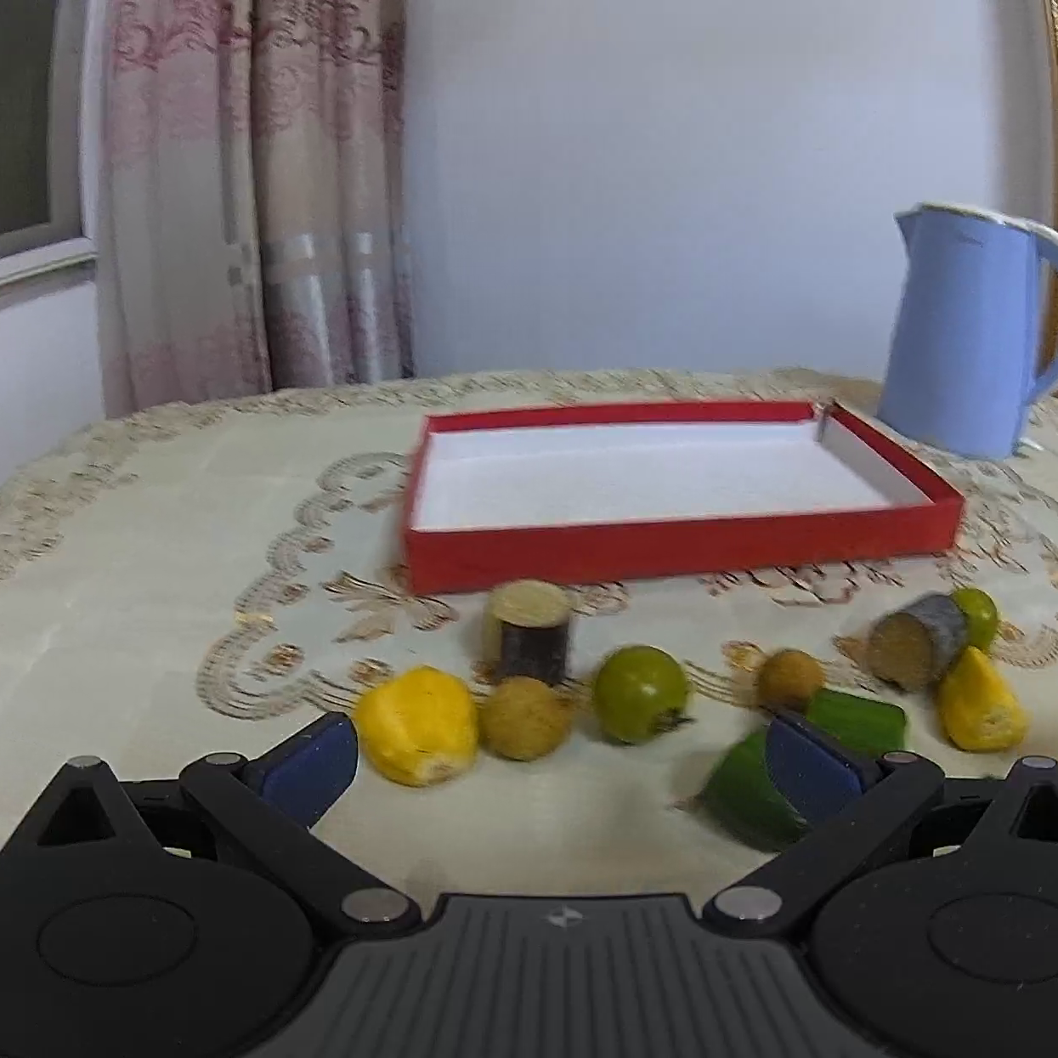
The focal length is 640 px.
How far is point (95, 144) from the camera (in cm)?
61.4
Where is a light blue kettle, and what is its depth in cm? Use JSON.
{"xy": [962, 381], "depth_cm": 47.9}
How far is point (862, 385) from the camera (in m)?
0.675
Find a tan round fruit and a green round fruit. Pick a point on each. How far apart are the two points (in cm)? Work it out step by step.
Tan round fruit: pixel (523, 719), depth ≈ 20.9 cm
Green round fruit: pixel (642, 688), depth ≈ 21.3 cm
Offset in the image plane ≈ 4.1 cm
Depth offset = 21.3 - 20.9 = 0.4 cm
Total distance = sqrt(offset in the image plane^2 + depth offset^2) = sqrt(4.1^2 + 0.4^2) = 4.1 cm
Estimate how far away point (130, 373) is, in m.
0.769
